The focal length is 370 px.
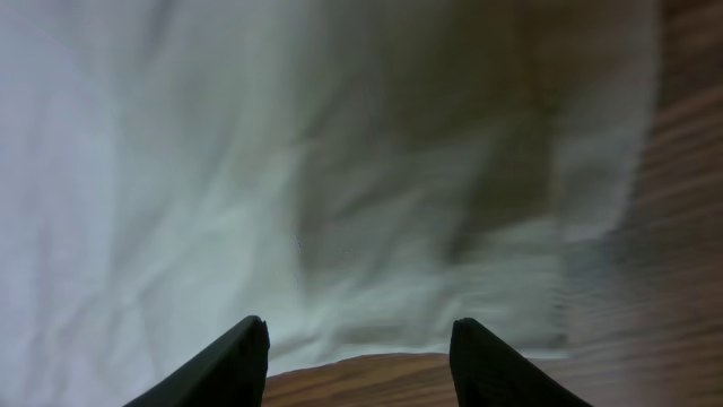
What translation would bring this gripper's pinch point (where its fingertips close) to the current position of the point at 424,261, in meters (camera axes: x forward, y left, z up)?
(0.041, -0.025, 0.013)

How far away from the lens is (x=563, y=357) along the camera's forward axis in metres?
0.148

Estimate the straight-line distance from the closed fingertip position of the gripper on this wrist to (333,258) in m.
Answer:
0.053

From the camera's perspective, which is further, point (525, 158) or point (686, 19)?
point (525, 158)

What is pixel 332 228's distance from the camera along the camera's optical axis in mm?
135

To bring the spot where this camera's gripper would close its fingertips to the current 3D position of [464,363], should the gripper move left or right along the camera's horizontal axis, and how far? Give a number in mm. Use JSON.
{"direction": "right", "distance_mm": 26}

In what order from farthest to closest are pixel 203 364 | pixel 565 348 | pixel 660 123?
pixel 565 348, pixel 660 123, pixel 203 364

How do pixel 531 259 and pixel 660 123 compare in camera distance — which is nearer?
pixel 660 123

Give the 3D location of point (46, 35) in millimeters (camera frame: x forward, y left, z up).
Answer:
(114, 97, 52)

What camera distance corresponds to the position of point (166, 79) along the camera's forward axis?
11.1cm

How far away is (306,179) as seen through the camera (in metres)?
0.123

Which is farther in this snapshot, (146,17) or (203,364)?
(146,17)

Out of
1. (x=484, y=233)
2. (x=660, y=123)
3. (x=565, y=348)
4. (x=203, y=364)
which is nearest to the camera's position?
(x=203, y=364)

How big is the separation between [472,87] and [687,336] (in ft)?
0.389

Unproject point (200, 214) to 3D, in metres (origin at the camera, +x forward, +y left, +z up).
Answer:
(0.144, 0.062, -0.005)

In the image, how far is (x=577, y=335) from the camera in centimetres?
13.9

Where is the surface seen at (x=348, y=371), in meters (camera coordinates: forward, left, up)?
(0.196, 0.005, -0.091)

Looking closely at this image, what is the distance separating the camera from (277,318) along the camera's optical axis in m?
0.181

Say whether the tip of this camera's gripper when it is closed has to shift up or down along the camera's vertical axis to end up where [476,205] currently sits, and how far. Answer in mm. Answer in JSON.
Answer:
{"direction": "up", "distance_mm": 34}

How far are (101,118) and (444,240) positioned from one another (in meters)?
0.126

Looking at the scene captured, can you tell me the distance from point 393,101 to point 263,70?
0.125 ft

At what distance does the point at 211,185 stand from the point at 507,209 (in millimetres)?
102

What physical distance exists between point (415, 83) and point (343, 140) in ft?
0.090

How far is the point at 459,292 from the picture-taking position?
0.460 feet

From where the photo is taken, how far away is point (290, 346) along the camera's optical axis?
195 mm

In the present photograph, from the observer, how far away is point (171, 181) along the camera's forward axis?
136mm

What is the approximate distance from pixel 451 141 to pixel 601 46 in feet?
0.134
